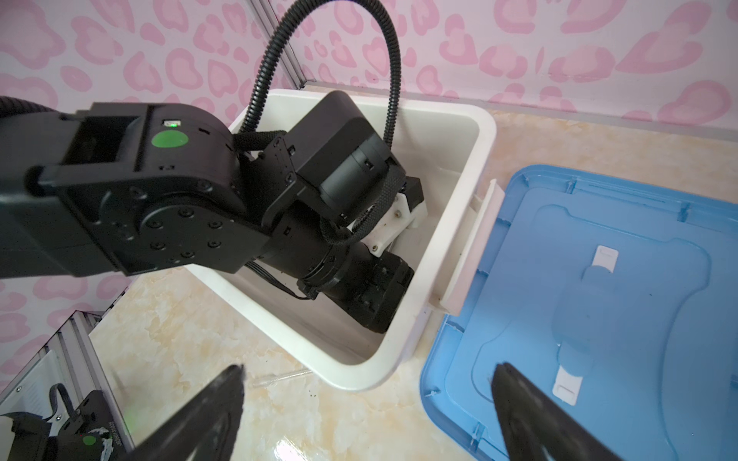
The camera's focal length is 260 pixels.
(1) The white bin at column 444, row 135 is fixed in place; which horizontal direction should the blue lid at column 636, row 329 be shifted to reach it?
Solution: left
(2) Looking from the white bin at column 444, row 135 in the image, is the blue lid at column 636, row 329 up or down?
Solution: down
